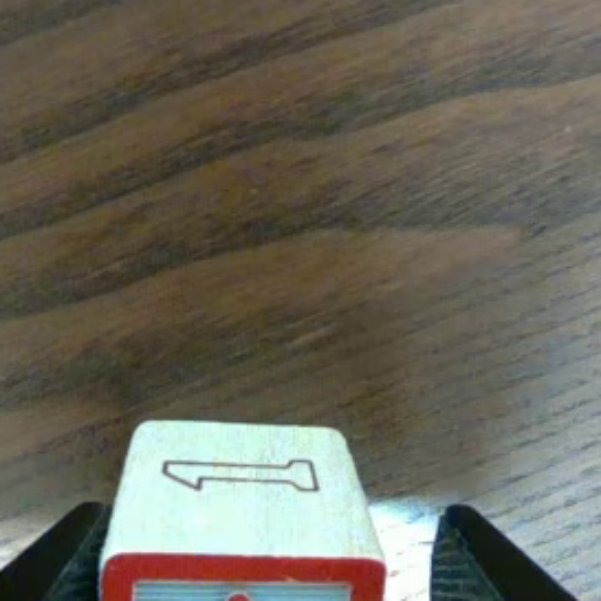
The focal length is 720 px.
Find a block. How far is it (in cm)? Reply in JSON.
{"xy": [243, 573], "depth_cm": 7.4}
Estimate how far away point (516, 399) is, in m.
0.105
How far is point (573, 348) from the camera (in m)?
0.103
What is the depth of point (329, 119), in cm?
9.3
